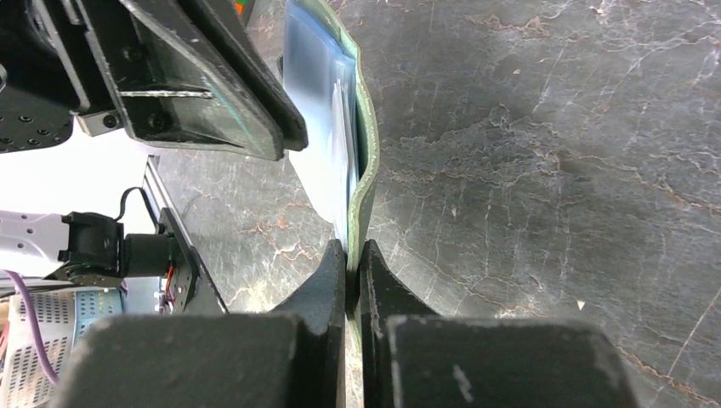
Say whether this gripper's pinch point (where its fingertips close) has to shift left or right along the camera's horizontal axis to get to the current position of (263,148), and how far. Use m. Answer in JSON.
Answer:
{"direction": "left", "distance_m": 0.035}

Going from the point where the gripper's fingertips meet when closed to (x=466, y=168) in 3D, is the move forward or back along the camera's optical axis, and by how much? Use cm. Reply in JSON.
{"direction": "forward", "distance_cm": 4.4}

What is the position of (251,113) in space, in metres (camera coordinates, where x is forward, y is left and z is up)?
(0.138, 0.040, 0.034)

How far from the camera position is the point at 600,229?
145mm

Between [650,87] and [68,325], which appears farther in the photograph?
[68,325]

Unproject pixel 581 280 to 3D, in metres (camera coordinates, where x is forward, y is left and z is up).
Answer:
(0.149, -0.091, -0.031)

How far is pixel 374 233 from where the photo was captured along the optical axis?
241 millimetres

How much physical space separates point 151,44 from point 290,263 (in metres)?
0.20

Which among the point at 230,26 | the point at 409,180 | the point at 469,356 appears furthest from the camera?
the point at 409,180

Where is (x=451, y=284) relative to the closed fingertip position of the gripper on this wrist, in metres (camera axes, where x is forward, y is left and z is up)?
(0.045, -0.050, -0.025)

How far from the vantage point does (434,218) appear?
0.678 feet

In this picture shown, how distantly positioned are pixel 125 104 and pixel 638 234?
8.48 inches

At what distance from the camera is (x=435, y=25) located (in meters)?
0.22

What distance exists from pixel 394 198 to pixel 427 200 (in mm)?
26

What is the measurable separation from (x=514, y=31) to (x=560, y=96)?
4.3 centimetres

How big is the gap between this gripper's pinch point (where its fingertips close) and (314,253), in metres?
0.15

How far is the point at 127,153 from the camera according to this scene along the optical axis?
74.2 centimetres

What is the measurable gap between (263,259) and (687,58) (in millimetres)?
322

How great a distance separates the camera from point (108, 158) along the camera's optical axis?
2.383ft

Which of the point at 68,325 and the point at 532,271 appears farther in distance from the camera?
the point at 68,325

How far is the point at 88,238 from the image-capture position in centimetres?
45.5

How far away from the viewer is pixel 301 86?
0.626 feet

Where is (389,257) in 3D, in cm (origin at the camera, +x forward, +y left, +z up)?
(22.9, -1.9, -3.3)

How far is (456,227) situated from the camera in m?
0.20

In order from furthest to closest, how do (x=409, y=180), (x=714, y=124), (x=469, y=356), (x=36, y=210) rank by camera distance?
(x=36, y=210)
(x=409, y=180)
(x=714, y=124)
(x=469, y=356)

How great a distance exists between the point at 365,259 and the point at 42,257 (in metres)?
0.46
